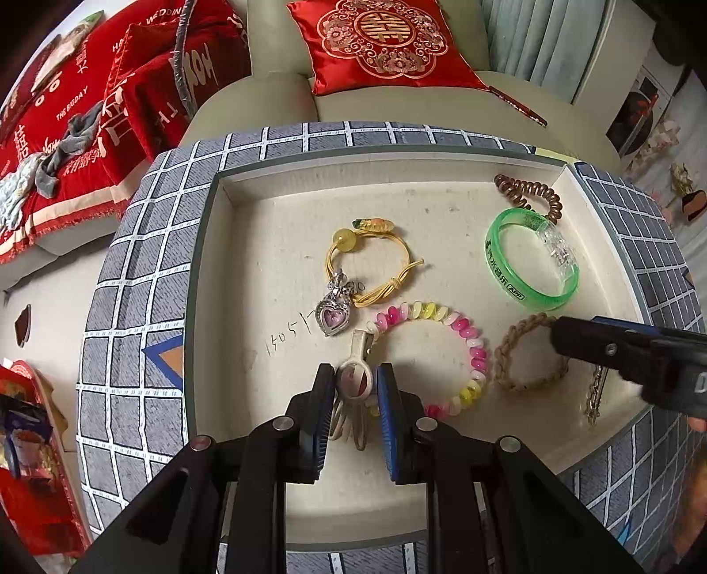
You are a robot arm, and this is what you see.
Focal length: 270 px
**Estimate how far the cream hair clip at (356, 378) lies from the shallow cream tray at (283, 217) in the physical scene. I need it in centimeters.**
11.4 centimeters.

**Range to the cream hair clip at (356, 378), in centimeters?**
12.6 centimeters.

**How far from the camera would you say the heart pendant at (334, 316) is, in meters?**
0.138 meters.

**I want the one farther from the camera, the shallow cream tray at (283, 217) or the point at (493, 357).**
The shallow cream tray at (283, 217).

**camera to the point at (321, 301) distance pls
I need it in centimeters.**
14.0 centimeters.

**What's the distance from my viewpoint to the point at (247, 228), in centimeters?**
16.7 centimeters.

